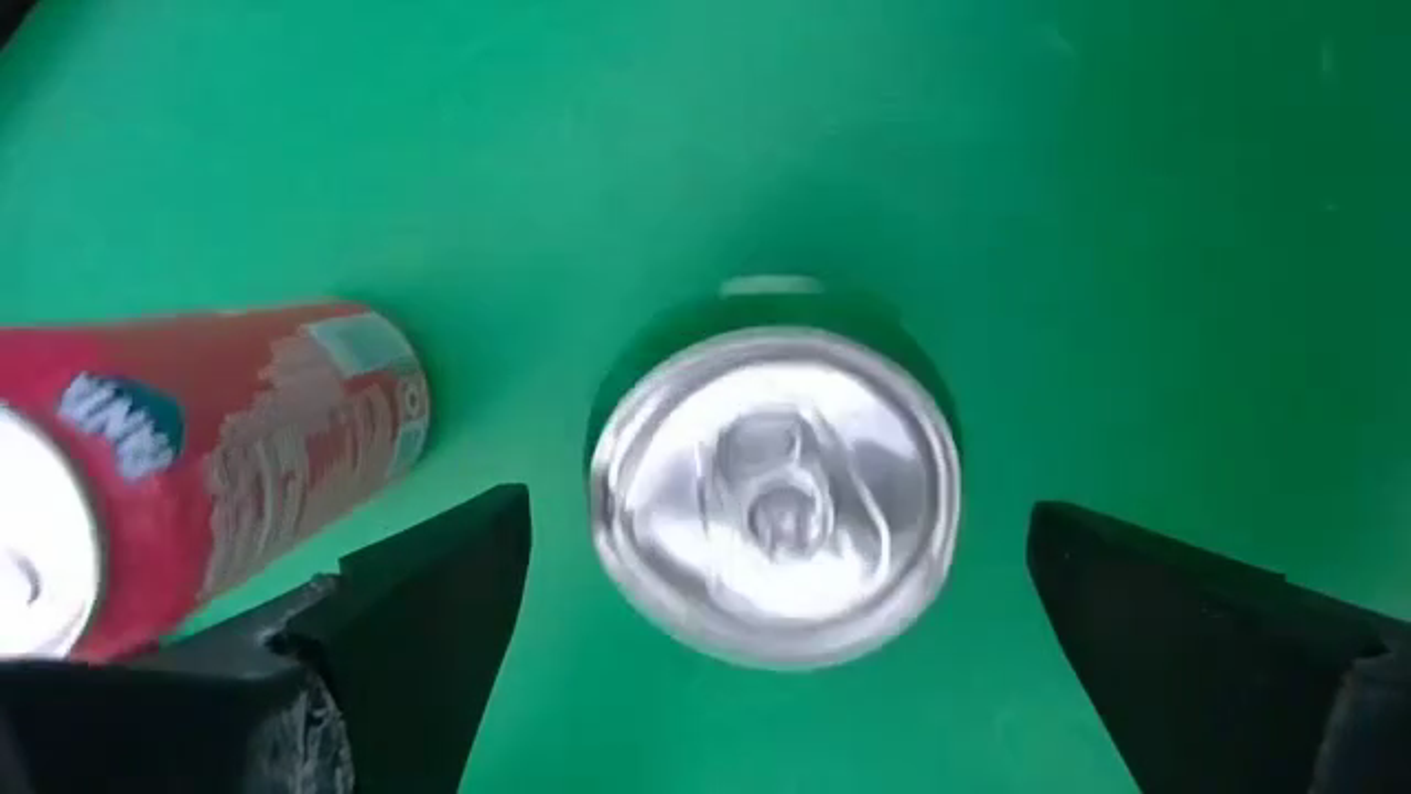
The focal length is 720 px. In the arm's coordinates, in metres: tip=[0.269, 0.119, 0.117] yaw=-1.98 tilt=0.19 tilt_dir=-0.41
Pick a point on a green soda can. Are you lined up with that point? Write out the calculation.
Green soda can: at (772, 497)
Spot straight below the gripper: (777, 528)
Error right in the picture ≈ -0.002 m
Error up in the picture ≈ 0.007 m
Picture right, in the arm's axes = (cos(yaw), sin(yaw)) = (cos(-1.98), sin(-1.98)) = (-0.398, -0.917)
Picture up, in the arm's axes = (-sin(yaw), cos(yaw)) = (0.917, -0.398)
Move = error right × picture right + error up × picture up = -0.002 × (-0.398, -0.917) + 0.007 × (0.917, -0.398) = (0.007, -0.001) m
New position = tip + move = (0.269, 0.119) + (0.007, -0.001) = (0.276, 0.118) m
Distance to move = √(0.007² + (-0.001)²) = 0.007 m
Lined up (within 0.02 m)? 0.007 < 0.02, so yes
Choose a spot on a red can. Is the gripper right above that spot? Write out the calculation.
Red can: at (201, 473)
Spot straight below the gripper: (777, 528)
Error right in the picture ≈ -0.103 m
Error up in the picture ≈ 0.003 m
Picture right, in the arm's axes = (cos(yaw), sin(yaw)) = (cos(-1.98), sin(-1.98)) = (-0.398, -0.917)
Picture up, in the arm's axes = (-sin(yaw), cos(yaw)) = (0.917, -0.398)
Move = error right × picture right + error up × picture up = -0.103 × (-0.398, -0.917) + 0.003 × (0.917, -0.398) = (0.044, 0.093) m
New position = tip + move = (0.269, 0.119) + (0.044, 0.093) = (0.313, 0.212) m
Distance to move = √(0.044² + 0.093²) = 0.103 m
Lined up (within 0.02 m)? 0.103 ≥ 0.02, so no
